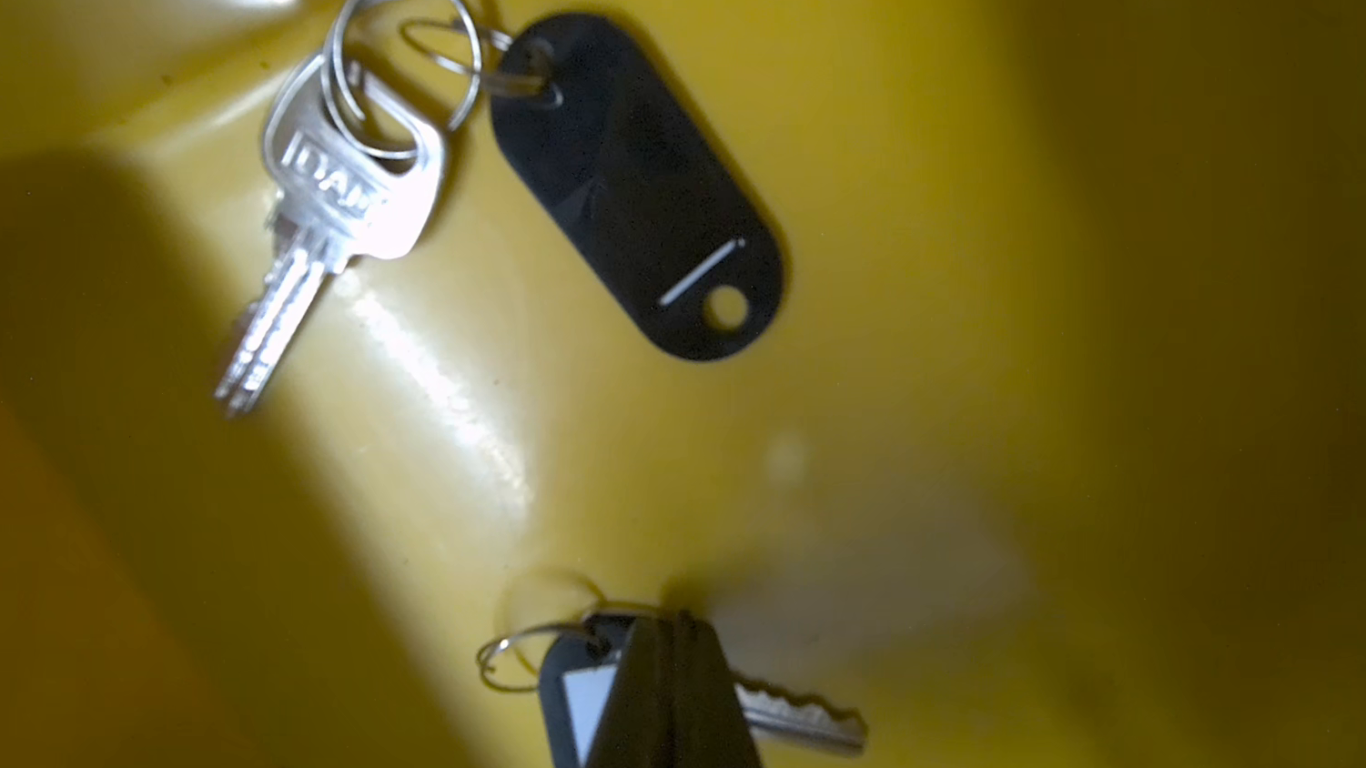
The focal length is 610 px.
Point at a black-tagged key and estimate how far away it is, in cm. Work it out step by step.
Pixel: (605, 146)
Opposite edges: (522, 31), (747, 344)
Span in pixels = √((747 - 522)² + (344 - 31)²) = 385 px
Real span ≈ 5.0 cm
Depth = focal length · real span / span in pixels = 610 · 5.0 / 385 = 7.9 cm
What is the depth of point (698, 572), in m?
0.099
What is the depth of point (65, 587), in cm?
9.1
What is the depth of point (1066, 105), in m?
0.083
